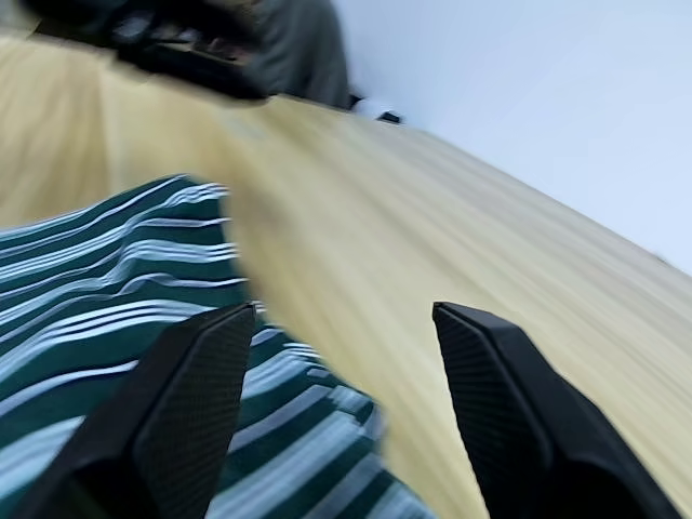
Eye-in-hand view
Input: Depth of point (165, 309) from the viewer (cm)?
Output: 17.6 cm
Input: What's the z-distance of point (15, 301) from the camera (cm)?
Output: 16.1 cm
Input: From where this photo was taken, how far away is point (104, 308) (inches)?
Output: 6.5 in
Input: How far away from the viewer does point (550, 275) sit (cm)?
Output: 39.5 cm
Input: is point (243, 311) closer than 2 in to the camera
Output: no
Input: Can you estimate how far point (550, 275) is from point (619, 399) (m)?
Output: 0.181 m
